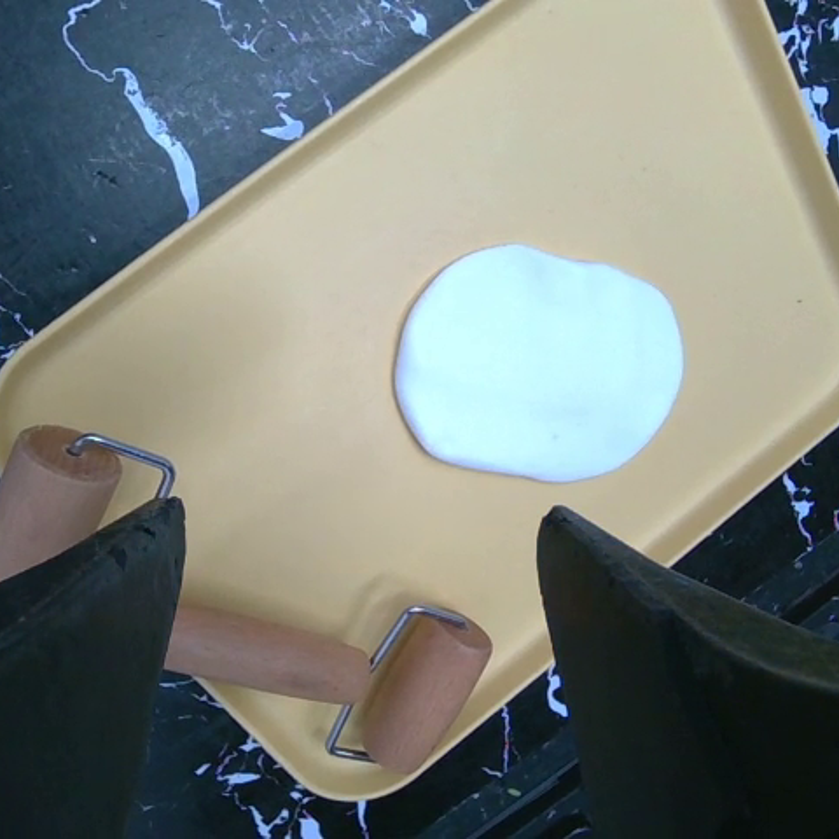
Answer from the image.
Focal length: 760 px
If you cropped rows off the bottom of the photo one at a time, which of the wooden roller at pixel column 231, row 647 or the dough at pixel column 539, row 348 would disappear first?
a: the dough
b: the wooden roller
b
Treating the image as a 2D array with row 0 at the bottom, is the wooden roller at pixel column 231, row 647 in a lower-numbered row than the dough at pixel column 539, row 348?
a: yes
b: no
a
